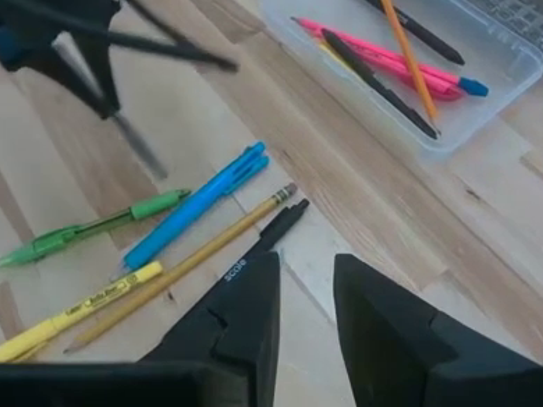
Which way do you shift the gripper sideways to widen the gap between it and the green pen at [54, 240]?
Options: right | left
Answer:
right
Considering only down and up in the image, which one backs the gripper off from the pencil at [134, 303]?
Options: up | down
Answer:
up
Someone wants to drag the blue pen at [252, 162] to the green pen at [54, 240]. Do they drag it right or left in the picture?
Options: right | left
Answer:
left
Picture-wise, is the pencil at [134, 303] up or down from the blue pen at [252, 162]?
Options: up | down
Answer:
down
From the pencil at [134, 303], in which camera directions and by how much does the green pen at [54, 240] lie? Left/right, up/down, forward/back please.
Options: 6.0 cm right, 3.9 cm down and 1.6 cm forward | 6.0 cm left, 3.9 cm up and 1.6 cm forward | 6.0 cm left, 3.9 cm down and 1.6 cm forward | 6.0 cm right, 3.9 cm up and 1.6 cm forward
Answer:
6.0 cm left, 3.9 cm up and 1.6 cm forward
